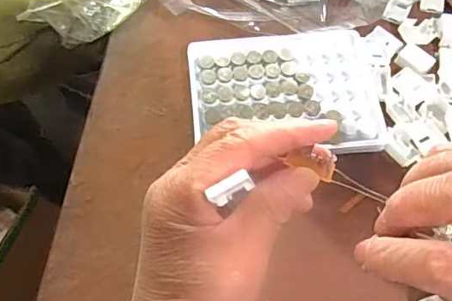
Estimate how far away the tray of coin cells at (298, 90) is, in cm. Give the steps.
Edge pixels: (190, 105), (378, 90)
True span ≈ 13.6 cm
Span in pixels = √((378 − 190)² + (105 − 90)²) = 189 px
Focal length ≈ 500 px
Depth = focal length × true span ÷ span in pixels = 500 × 13.6 ÷ 189 = 36.0 cm
